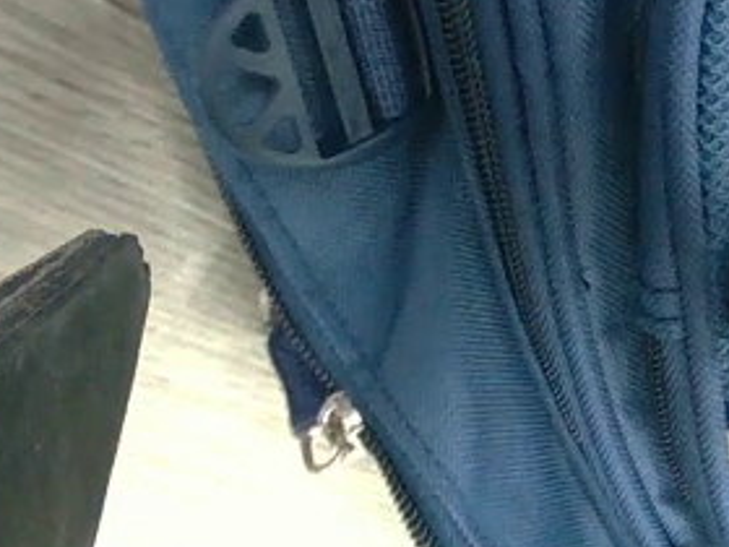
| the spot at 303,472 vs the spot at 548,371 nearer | The spot at 548,371 |
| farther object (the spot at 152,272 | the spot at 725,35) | The spot at 152,272 |
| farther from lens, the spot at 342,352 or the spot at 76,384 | The spot at 342,352 |
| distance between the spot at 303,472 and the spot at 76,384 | 8.5 centimetres |
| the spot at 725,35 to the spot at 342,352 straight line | 7.4 centimetres |
